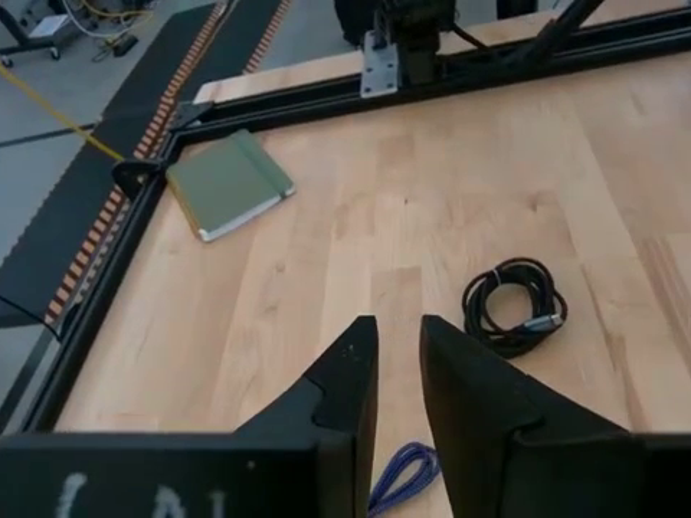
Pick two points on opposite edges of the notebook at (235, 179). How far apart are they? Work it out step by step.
Physical size ~ 13.0 cm
Opposite edges: (183, 208), (273, 160)
Size in pixels = sqrt((273 - 183)**2 + (208 - 160)**2) = 102 px
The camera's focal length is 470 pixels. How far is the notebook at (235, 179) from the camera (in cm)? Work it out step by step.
Depth = focal length * physical size / size in pixels = 470 * 13.0 / 102 = 59.9 cm
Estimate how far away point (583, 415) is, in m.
0.06
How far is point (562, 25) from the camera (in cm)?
56.0
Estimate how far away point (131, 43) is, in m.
3.52
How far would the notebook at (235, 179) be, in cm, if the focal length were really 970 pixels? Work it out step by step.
Depth = focal length * physical size / size in pixels = 970 * 13.0 / 102 = 123.6 cm
